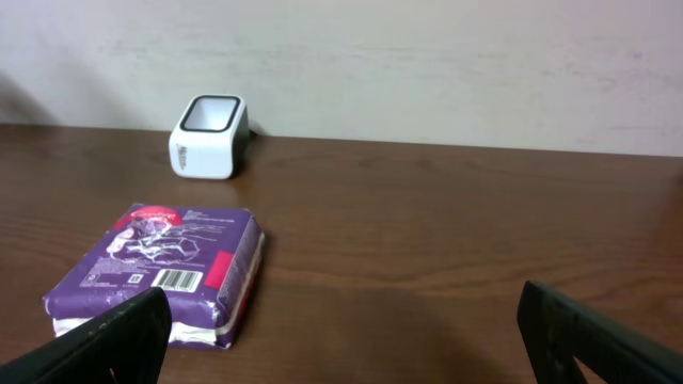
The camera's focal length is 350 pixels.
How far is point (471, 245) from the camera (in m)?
0.366
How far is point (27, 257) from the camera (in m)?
0.350
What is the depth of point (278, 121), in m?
0.588
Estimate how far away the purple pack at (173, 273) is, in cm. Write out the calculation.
Real size ~ 12.9 cm
Opposite edges: (76, 266), (252, 280)
Apparent size = sqrt((252 - 76)**2 + (280 - 266)**2) = 177 px
Depth = focal length * real size / apparent size = 350 * 12.9 / 177 = 25.5 cm
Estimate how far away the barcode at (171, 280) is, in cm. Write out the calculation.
Real size ~ 3.2 cm
Opposite edges: (155, 279), (199, 282)
Apparent size = sqrt((199 - 155)**2 + (282 - 279)**2) = 44 px
Depth = focal length * real size / apparent size = 350 * 3.2 / 44 = 25.5 cm
